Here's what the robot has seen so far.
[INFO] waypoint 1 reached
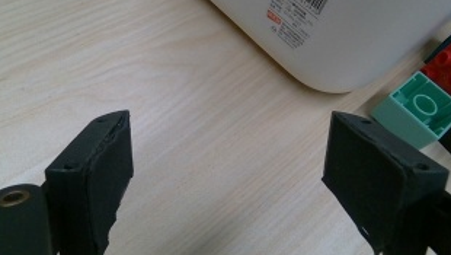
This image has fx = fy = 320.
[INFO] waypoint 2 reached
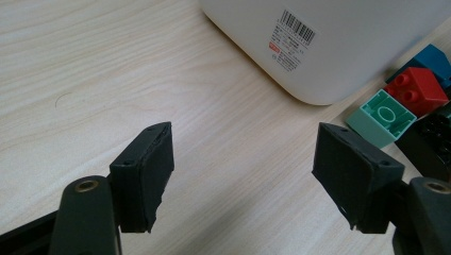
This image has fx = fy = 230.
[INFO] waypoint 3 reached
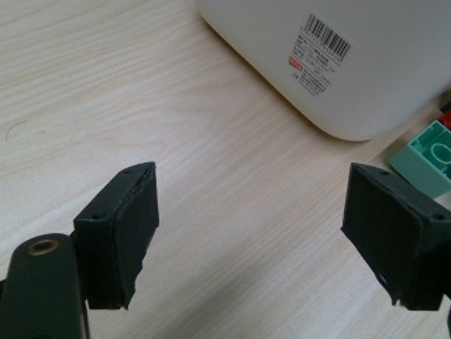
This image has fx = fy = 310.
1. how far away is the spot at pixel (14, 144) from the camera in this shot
15.7 cm.
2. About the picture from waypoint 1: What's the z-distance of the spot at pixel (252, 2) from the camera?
17.1 cm.
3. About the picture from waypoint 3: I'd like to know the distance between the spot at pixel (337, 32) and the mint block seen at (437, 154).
9.6 cm.
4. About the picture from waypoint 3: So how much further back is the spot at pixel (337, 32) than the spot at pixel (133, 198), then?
5.2 cm.
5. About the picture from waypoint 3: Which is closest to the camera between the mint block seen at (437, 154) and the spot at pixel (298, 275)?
The spot at pixel (298, 275).
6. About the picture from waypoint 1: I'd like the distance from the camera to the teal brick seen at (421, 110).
17.4 cm.
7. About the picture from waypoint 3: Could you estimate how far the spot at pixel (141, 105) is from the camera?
18.0 cm.
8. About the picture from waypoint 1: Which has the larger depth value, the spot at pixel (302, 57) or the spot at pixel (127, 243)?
The spot at pixel (302, 57).
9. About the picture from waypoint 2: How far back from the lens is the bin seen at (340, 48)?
12.9 cm.
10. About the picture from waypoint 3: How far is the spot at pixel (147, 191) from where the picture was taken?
9.0 cm.
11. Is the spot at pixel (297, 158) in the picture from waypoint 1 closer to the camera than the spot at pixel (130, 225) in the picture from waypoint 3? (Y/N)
N.
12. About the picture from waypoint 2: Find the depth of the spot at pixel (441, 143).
16.0 cm.
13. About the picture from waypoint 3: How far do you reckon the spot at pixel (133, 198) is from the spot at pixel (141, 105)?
11.3 cm.
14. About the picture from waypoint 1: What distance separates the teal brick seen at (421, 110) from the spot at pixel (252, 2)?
10.7 cm.
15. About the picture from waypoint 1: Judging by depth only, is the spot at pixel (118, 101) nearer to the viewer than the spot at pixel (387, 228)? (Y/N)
N.
